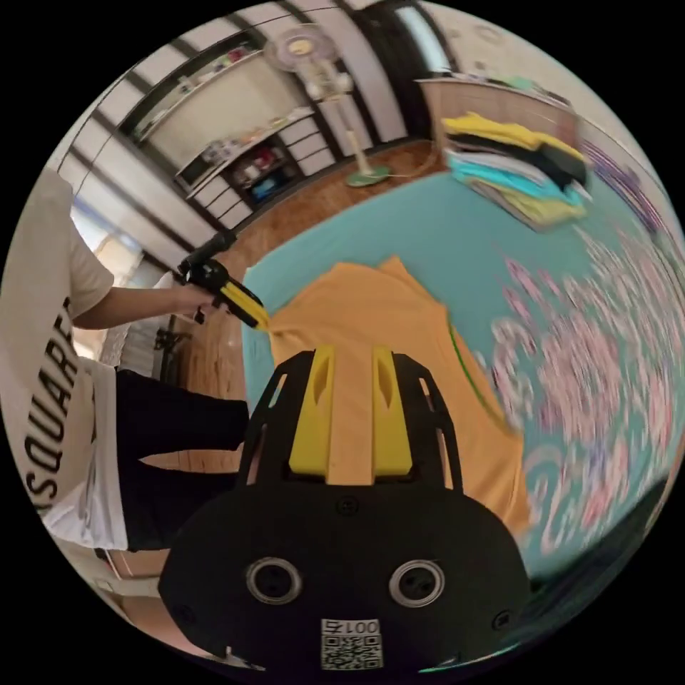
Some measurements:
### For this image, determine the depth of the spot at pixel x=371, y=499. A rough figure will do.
The spot at pixel x=371, y=499 appears at a camera distance of 2 in.

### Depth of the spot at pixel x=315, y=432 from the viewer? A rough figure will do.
The spot at pixel x=315, y=432 appears at a camera distance of 3 in.

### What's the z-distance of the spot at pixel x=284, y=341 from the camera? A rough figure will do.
Looking through the camera, the spot at pixel x=284, y=341 is about 15 in away.

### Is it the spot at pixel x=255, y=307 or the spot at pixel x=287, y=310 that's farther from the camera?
In this photo, of the spot at pixel x=255, y=307 and the spot at pixel x=287, y=310, the more distant one is the spot at pixel x=287, y=310.

